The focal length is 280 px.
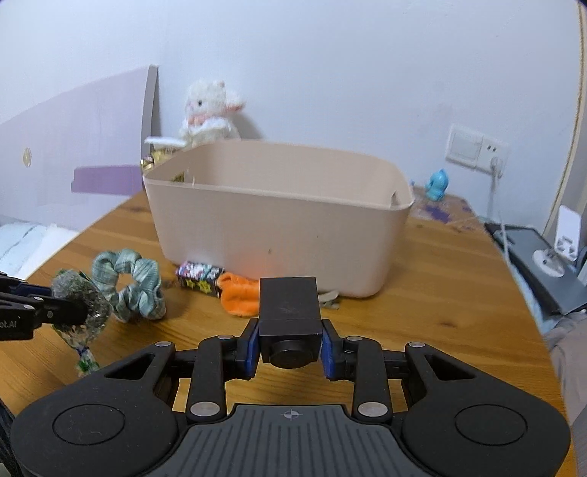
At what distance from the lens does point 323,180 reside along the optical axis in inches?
17.31

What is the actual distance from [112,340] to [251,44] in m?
0.69

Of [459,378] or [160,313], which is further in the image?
[160,313]

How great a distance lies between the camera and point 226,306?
282 millimetres

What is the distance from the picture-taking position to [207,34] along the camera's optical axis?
58.3cm

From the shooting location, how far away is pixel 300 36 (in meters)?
0.56

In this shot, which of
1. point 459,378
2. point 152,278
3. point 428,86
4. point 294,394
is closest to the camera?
point 459,378

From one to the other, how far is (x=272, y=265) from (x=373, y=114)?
1.665 feet

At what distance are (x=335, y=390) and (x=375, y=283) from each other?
0.12 m

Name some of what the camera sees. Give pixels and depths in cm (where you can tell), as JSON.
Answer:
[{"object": "orange cloth", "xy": [239, 294], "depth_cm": 28.1}, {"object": "white stand", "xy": [548, 268]}, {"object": "blue-green scrunchie", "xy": [129, 283]}, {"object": "wall socket", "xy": [475, 150], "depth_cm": 58.5}, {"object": "small patterned box", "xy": [199, 279], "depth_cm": 29.4}, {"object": "black box", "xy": [289, 310], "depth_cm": 13.3}]

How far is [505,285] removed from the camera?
0.35 metres

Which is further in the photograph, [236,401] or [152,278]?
[152,278]

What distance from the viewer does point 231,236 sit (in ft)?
0.92

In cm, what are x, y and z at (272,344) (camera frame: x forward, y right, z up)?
(12.2, -0.9, -4.8)

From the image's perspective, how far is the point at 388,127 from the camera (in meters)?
0.62

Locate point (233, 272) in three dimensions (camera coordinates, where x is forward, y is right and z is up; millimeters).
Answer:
(309, -66, -37)

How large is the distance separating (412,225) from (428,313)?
0.740ft

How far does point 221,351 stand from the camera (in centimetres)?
8.6
